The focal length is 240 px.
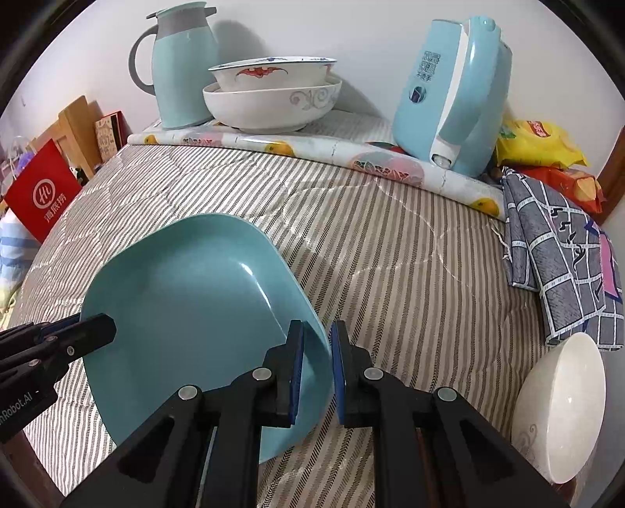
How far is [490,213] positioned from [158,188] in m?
0.397

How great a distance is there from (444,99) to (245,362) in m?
0.301

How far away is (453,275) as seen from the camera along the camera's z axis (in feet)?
0.615

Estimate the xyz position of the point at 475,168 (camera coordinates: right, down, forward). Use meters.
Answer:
(0.197, -0.122, 0.234)

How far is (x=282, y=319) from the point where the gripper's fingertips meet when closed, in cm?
2.6

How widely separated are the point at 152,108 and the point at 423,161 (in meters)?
0.662

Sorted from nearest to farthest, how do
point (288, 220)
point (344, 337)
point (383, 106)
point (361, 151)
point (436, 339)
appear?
1. point (344, 337)
2. point (436, 339)
3. point (288, 220)
4. point (361, 151)
5. point (383, 106)

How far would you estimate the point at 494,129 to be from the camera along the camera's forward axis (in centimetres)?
19.6

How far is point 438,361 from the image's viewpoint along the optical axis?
0.148m

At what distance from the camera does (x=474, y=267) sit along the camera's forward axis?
0.192 m

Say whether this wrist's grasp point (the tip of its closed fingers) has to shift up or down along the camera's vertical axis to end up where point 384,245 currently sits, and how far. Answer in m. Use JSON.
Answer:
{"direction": "up", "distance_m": 0.054}

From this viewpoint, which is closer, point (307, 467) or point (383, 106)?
point (307, 467)

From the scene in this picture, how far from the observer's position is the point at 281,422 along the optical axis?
0.059 meters

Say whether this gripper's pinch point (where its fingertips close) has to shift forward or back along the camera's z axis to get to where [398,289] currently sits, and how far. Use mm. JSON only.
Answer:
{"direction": "forward", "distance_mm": 49}

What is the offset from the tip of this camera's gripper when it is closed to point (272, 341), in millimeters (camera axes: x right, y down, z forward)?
(-28, 9, 9)

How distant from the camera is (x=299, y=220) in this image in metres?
0.211

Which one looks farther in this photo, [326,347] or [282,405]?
[326,347]

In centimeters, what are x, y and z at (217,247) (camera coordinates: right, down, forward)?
(-6.6, -1.3, 14.9)

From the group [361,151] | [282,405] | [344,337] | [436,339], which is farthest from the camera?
[361,151]

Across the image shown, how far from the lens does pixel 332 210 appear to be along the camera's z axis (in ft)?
0.723

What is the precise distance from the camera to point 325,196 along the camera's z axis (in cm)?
22.9

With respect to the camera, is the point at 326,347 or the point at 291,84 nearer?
the point at 326,347

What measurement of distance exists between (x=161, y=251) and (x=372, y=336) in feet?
0.509

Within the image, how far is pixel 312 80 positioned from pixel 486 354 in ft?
1.105

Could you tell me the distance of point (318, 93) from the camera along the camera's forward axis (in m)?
0.224

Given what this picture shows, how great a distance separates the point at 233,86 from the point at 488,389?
395 millimetres

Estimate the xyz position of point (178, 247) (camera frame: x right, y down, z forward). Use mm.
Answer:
(-92, -13, 141)
